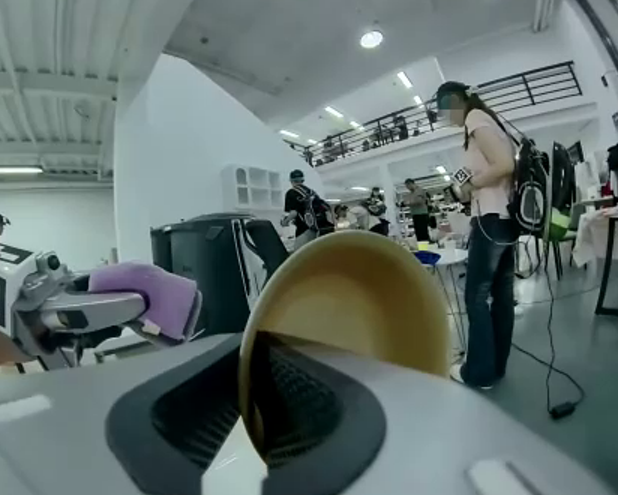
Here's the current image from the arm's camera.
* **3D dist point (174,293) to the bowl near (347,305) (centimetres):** 15.6
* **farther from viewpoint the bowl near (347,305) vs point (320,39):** point (320,39)
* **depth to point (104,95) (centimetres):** 127.5
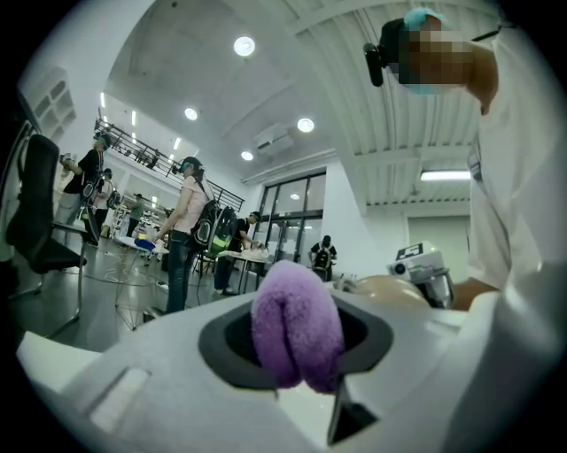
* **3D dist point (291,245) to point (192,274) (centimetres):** 317.6
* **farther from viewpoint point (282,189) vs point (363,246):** point (282,189)
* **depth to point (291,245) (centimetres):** 472.7
